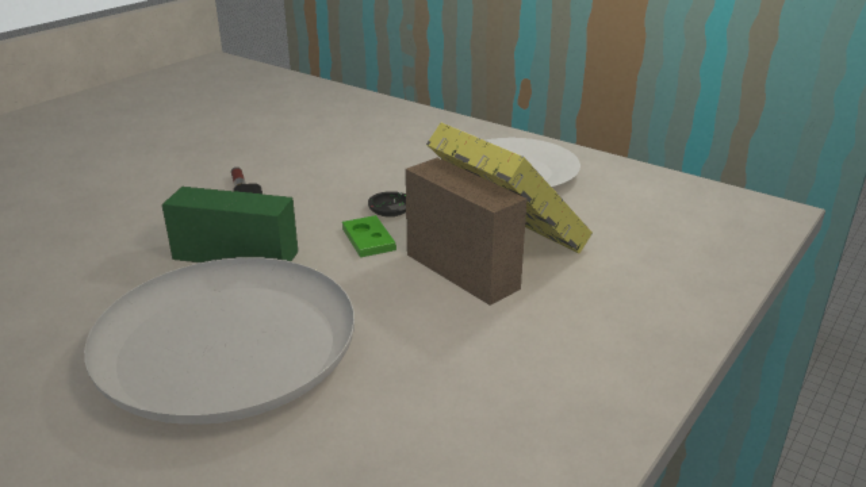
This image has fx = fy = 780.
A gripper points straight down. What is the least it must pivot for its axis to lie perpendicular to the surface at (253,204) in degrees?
0
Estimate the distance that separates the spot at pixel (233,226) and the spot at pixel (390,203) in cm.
21
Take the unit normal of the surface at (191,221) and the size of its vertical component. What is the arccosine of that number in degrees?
90
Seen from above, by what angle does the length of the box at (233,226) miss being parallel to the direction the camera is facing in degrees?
78
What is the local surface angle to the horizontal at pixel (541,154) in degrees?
22
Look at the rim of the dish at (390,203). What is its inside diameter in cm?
4
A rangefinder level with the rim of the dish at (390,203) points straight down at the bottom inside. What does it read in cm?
1
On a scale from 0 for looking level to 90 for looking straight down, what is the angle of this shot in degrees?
30
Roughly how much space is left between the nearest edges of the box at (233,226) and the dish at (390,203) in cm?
11
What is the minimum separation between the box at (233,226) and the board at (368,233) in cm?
6
